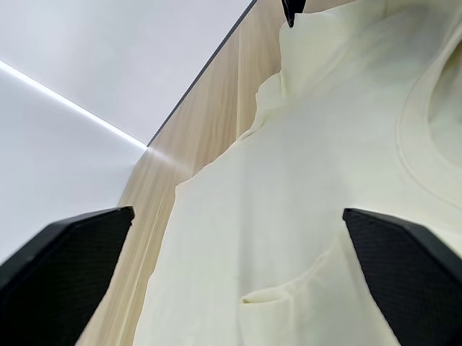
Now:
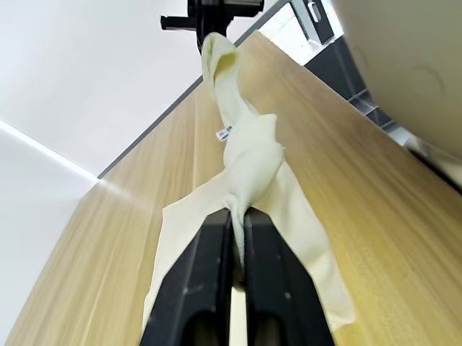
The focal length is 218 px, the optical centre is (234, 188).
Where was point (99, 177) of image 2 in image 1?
[148, 145]
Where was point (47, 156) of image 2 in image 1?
[98, 126]
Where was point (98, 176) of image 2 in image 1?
[147, 145]
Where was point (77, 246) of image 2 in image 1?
hidden
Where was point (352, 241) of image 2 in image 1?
out of view
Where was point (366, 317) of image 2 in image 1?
out of view
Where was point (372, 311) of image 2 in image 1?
out of view
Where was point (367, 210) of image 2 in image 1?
out of view
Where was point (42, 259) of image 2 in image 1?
hidden
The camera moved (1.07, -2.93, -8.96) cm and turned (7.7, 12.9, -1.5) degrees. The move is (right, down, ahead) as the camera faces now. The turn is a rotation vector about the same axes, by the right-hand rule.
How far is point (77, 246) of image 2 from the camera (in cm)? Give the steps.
In image 1: hidden, so can't triangulate
Estimated depth: about 60.7 cm
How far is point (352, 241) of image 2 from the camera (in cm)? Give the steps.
In image 1: out of view, so can't triangulate
Estimated depth: about 19.5 cm
